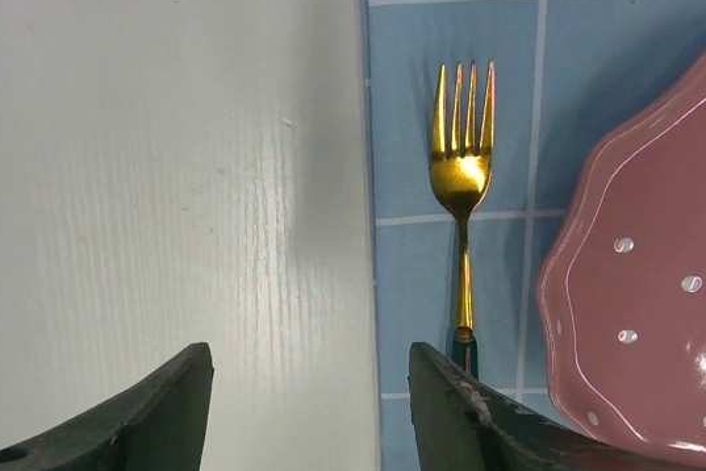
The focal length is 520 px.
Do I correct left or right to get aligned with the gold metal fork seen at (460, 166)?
Right, no doubt.

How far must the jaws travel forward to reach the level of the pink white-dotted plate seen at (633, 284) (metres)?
Roughly 0.050 metres.

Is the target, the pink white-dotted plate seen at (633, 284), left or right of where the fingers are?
For the pink white-dotted plate seen at (633, 284), it's right.

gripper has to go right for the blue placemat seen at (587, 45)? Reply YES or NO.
YES.

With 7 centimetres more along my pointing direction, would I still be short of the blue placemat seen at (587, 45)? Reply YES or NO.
YES.

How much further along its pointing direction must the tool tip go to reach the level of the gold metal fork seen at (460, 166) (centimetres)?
Roughly 8.4 centimetres.

